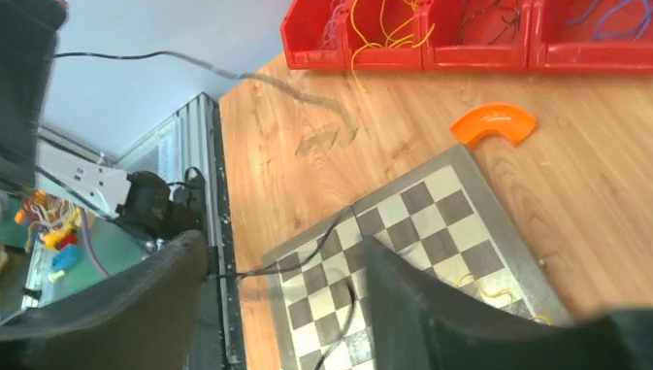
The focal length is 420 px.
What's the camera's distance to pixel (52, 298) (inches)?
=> ~32.7 inches
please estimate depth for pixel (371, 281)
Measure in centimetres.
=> ~12.0 centimetres
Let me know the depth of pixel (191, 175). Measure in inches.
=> ~29.1 inches
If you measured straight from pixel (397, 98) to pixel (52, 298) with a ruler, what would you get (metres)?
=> ~0.804 metres
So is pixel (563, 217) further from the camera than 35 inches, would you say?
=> No
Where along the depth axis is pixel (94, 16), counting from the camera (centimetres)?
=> ~66.8 centimetres
